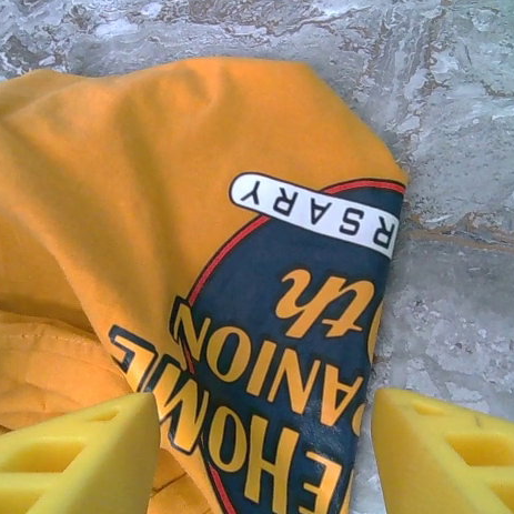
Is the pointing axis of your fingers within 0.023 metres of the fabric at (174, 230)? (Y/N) N
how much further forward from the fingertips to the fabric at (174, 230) ~10.2 centimetres
